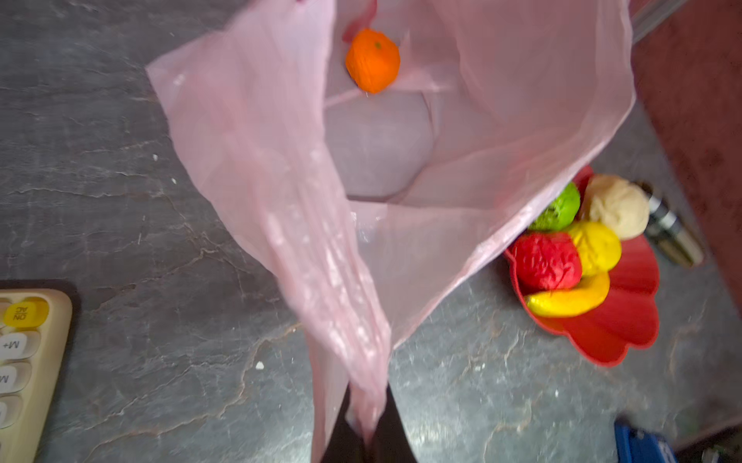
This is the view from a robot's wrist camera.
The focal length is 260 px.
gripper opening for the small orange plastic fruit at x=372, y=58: 0.066 metres
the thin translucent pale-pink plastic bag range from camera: 0.314 metres
